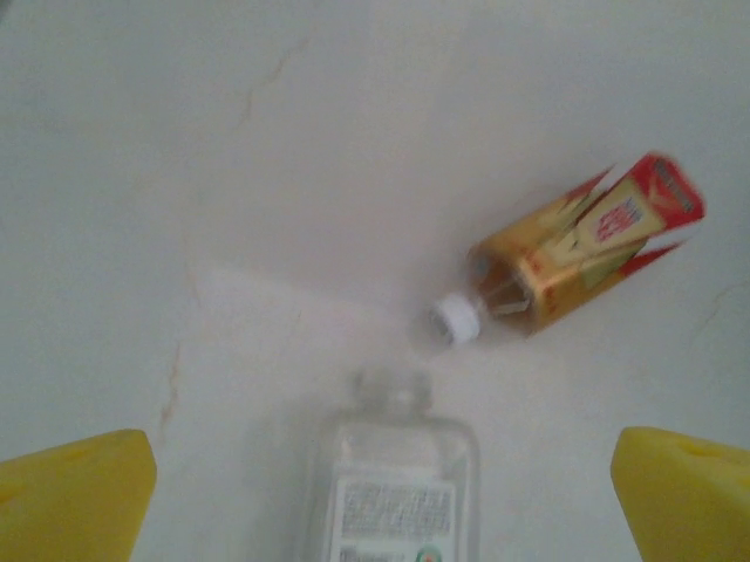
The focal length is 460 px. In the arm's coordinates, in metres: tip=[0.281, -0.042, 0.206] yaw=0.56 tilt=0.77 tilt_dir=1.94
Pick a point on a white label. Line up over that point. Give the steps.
White label: at (387, 520)
Where the gripper would land: (327, 436)
Offset right in the picture ≈ 0.027 m
Offset up in the picture ≈ -0.038 m
Picture right, in the arm's axes = (cos(yaw), sin(yaw)) = (cos(0.56), sin(0.56)) = (0.847, 0.531)
Picture up, in the arm's axes = (-sin(yaw), cos(yaw)) = (-0.531, 0.847)
Move = offset right × picture right + offset up × picture up = 0.027 × (0.847, 0.531) + (-0.038) × (-0.531, 0.847) = (0.043, -0.018) m
Target = tip + move = (0.281, -0.042) + (0.043, -0.018) = (0.324, -0.060) m
Distance to move = √(0.043² + (-0.018)²) = 0.047 m
Lined up to begin with (within 0.02 m)? 0.047 ≥ 0.02, so no
